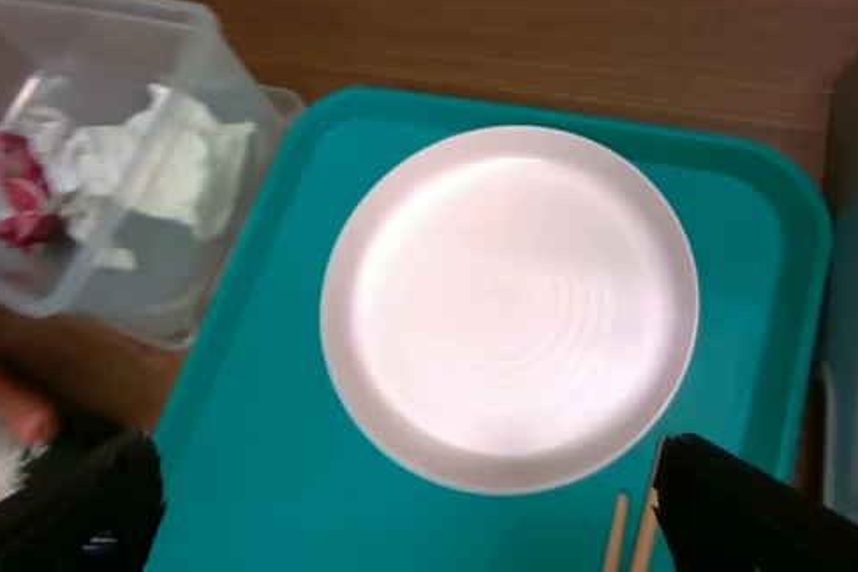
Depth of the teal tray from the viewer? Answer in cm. Close to 30.2 cm.
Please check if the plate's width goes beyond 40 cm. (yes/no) no
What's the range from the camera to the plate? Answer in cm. The depth is 29.7 cm.
